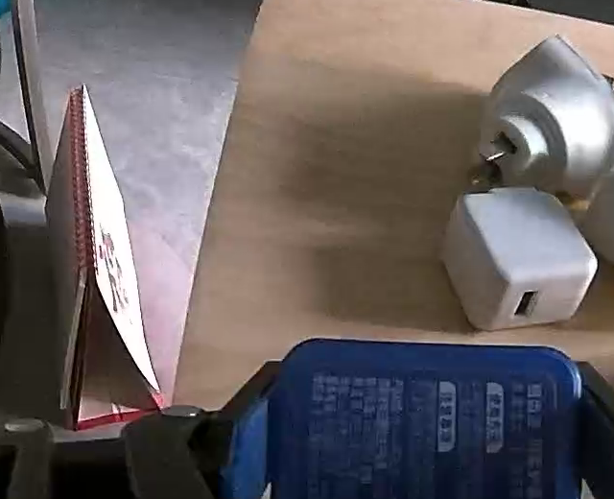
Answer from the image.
If I'm looking through this camera, how far away is point x=332, y=426 (millimetres)? Answer in JSON.

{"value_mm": 121}

If I'm looking through this camera, how far away is the blue card at x=422, y=482 (millimetres)? Answer in JSON.

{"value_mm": 114}

If I'm looking through this camera, how far away is point x=515, y=308 (millimetres)? Answer in JSON.

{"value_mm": 217}

